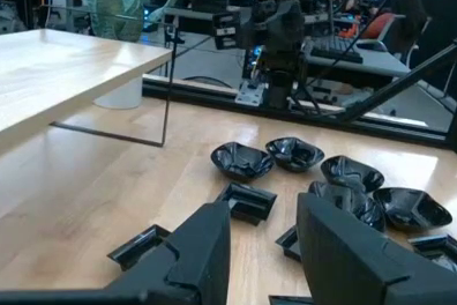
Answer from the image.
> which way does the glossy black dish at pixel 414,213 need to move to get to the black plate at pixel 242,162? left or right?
Left
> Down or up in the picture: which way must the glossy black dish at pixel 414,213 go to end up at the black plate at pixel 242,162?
Up
